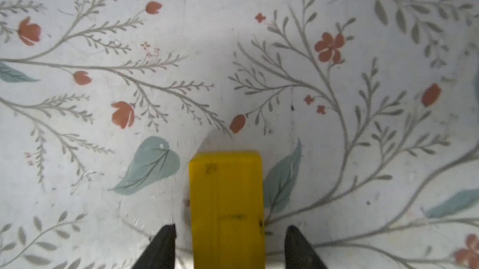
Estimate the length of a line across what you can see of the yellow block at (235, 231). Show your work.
Real span: about 2.9 cm
Edge pixels: (192, 233), (264, 230)
Apparent span = sqrt((264 - 192)^2 + (233 - 230)^2) = 72 px
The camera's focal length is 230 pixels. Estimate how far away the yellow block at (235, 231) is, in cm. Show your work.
Depth = focal length * real span / apparent span = 230 * 2.9 / 72 = 9.3 cm
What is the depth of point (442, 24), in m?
0.10
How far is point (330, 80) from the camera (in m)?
0.10
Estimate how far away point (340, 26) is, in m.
0.10
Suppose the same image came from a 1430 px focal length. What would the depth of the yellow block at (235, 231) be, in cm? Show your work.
Depth = focal length * real span / apparent span = 1430 * 2.9 / 72 = 57.6 cm
